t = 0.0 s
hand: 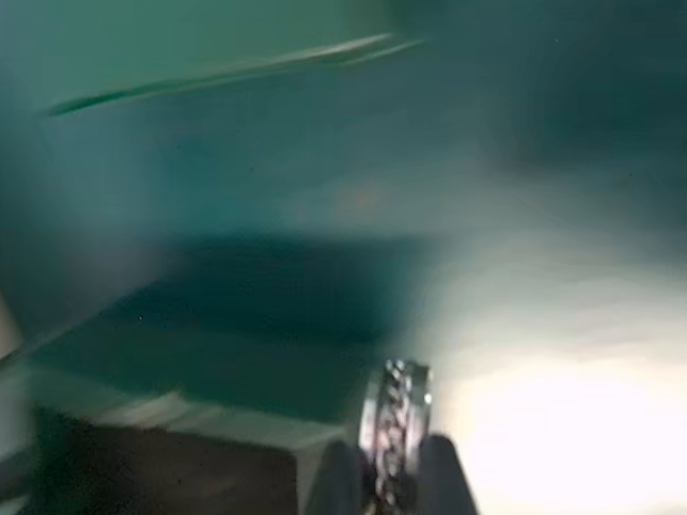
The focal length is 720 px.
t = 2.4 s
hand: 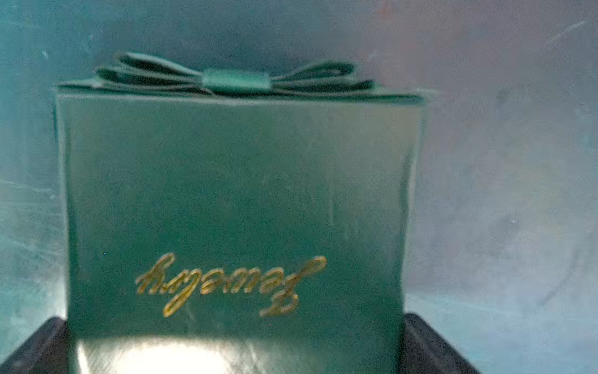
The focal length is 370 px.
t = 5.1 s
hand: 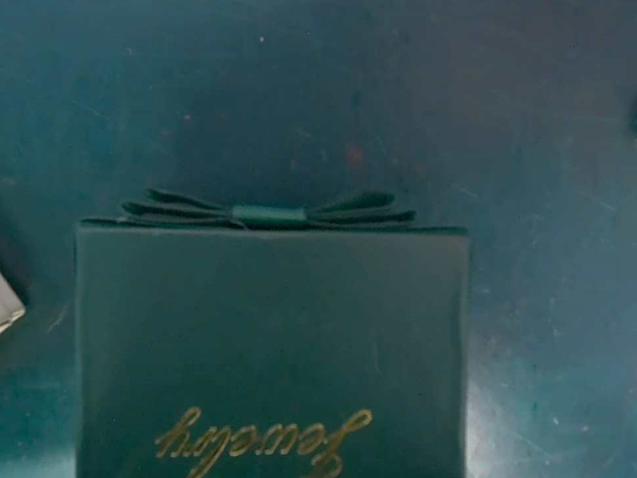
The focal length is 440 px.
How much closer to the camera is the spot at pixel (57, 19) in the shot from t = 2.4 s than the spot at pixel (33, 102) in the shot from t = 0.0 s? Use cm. 10.2 centimeters
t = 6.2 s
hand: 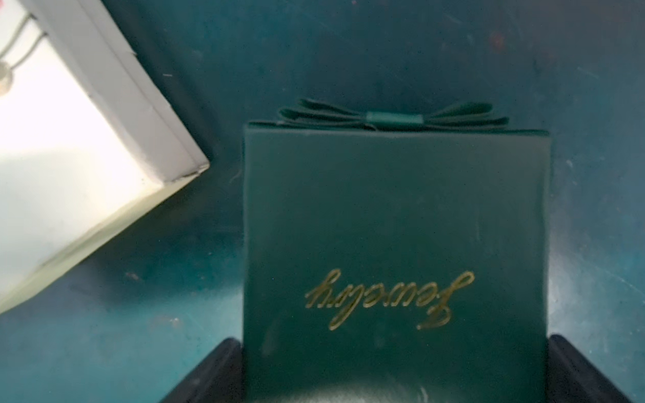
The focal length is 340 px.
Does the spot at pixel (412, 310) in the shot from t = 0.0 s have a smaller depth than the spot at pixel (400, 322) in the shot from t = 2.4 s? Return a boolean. false
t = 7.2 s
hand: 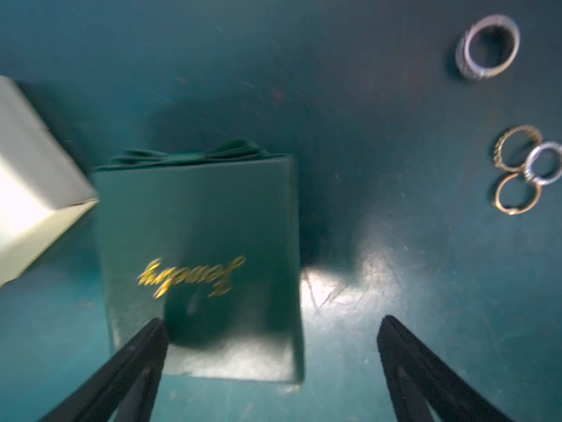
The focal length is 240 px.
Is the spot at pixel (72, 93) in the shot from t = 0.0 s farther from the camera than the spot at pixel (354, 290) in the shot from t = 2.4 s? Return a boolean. true
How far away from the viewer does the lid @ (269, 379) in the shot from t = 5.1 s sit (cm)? 8.8 centimeters
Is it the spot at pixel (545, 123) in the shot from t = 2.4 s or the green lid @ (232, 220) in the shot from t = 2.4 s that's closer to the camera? the green lid @ (232, 220) in the shot from t = 2.4 s
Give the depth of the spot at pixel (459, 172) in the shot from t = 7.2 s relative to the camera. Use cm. 12.5 centimeters
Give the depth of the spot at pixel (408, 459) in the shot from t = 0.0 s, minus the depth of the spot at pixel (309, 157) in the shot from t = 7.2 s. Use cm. -2.9 centimeters
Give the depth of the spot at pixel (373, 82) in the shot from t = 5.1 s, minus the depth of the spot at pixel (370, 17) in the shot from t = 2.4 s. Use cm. 4.5 centimeters
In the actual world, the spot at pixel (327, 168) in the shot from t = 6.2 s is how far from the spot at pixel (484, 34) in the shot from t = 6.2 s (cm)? 8.0 centimeters
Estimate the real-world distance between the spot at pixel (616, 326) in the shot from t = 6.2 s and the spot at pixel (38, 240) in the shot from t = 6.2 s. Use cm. 21.0 centimeters
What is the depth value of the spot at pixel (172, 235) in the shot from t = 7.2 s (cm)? 9.1 centimeters
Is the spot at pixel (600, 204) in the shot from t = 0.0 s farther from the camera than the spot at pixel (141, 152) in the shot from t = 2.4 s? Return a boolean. true
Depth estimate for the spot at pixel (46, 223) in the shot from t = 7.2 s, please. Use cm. 11.2 centimeters
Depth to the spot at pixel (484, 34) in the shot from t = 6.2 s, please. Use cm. 11.4 centimeters
